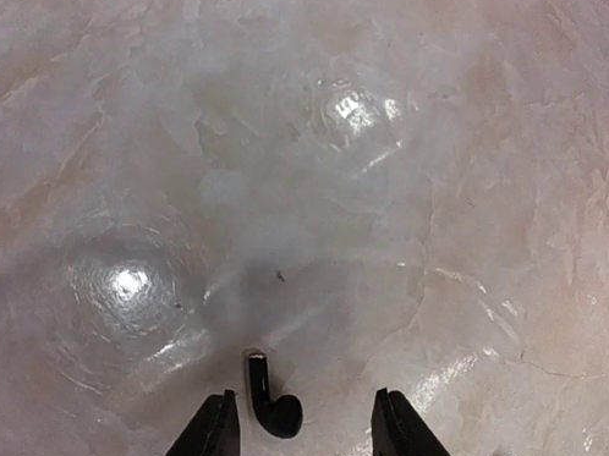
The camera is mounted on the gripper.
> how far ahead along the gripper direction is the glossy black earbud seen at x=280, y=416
2.7 cm
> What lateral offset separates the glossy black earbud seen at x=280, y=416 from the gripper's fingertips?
0.8 cm to the left
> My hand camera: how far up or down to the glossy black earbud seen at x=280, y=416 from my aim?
4.1 cm down
